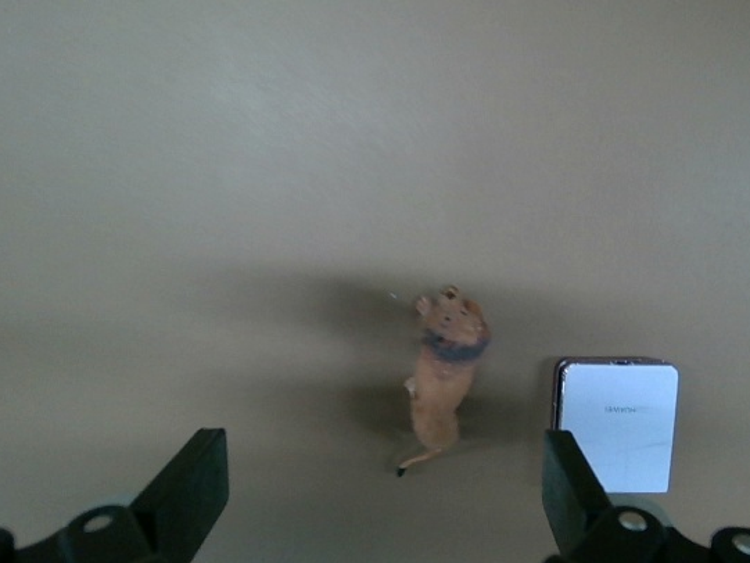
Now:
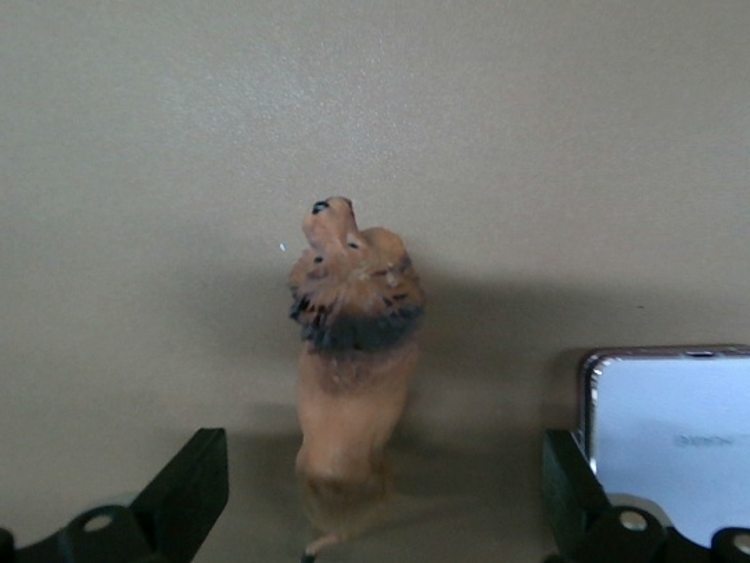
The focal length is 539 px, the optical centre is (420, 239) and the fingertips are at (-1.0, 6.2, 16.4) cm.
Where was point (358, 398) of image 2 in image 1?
[454, 382]
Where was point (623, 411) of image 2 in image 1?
[578, 392]
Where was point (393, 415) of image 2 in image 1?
[465, 390]
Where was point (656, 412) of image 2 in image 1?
[596, 393]
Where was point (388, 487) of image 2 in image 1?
[456, 429]
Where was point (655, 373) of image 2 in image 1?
[596, 372]
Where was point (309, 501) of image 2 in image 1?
[425, 432]
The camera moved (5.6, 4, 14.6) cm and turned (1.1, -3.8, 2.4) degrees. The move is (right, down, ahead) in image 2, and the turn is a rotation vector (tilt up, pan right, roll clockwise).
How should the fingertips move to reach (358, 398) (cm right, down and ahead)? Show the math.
Match in image 1: (454, 382)
Lens distortion: small
Without the rotation = (454, 382) rotated by (-1.1, 3.8, -2.4) degrees = (497, 392)
Shift in x = 497 - 358 = 139 px
Pixels from centre = 497 - 420 = 77 px
Depth = (focal length * move right - pixels from centre * move ahead) / shift = (539 * 5.6 - 77 * 14.6) / 139 = (3018.4 - 1124.2) / 139 = 1894.2 / 139 = 13.6 cm
Right of the camera = (x - centre x) * depth / focal length = (358 - 420) * 13.6 / 539 = -1.6 cm
Down from the camera = (y - centre y) * depth / focal length = (398 - 239) * 13.6 / 539 = 4.0 cm
From the fingertips = (right, down, depth) - fingertips = (-1.6, 4.0, 13.6) - (-1.0, 6.2, 16.4) = (-0.6, -2.2, -2.8) cm
Between the fingers? no
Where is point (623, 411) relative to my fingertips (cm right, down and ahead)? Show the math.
Match in image 1: (578, 392)
Lens distortion: small, but the shift is too small to rely on once the turn is undone
Depth by eye: about 18.6 cm
Right of the camera = (x - centre x) * depth / focal length = (623 - 420) * 18.6 / 539 = 7.0 cm
Down from the camera = (y - centre y) * depth / focal length = (411 - 239) * 18.6 / 539 = 5.9 cm
From the fingertips = (right, down, depth) - fingertips = (7.0, 5.9, 18.6) - (-1.0, 6.2, 16.4) = (8.0, -0.3, 2.2) cm
Between the fingers? no
